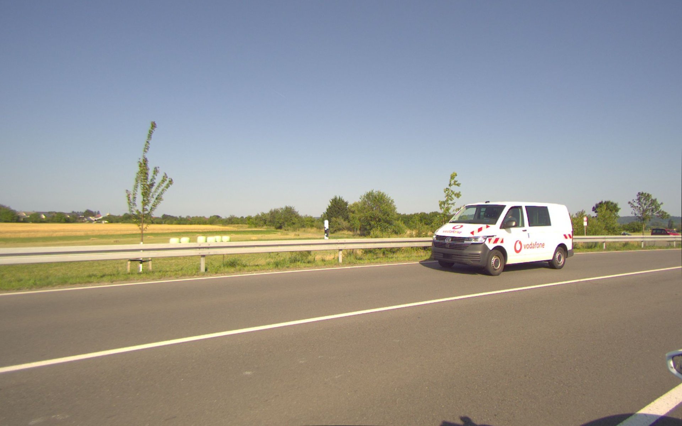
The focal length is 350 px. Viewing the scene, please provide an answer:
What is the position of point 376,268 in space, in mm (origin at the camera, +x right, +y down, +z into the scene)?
(897, 1385, 9570)

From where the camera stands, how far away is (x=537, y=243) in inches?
400

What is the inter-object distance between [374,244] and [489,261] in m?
3.69

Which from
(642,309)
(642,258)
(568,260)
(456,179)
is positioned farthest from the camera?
(456,179)

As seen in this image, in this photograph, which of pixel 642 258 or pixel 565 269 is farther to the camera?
pixel 642 258

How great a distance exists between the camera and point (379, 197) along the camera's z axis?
7532cm

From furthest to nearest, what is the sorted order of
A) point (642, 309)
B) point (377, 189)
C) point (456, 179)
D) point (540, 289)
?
point (377, 189)
point (456, 179)
point (540, 289)
point (642, 309)

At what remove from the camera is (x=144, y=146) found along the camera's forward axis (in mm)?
11921

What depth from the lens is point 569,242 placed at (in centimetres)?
1141

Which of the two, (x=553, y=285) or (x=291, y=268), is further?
(x=291, y=268)

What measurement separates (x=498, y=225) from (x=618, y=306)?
4049mm

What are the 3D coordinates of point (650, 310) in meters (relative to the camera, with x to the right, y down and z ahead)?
(5.10, 1.52, 5.82)

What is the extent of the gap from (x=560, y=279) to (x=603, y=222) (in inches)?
2282

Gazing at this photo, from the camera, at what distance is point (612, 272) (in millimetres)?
9679

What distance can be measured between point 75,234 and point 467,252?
248ft

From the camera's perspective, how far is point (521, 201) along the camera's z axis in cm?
1024

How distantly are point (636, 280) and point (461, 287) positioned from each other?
474 cm

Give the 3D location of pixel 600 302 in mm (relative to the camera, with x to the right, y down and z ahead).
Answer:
(4493, 1470, 6127)

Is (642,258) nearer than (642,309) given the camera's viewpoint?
No

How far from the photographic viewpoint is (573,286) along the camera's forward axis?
7585mm

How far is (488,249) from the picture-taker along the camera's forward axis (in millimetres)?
9415

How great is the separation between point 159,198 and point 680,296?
1359 centimetres

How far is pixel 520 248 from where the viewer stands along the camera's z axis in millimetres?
9644
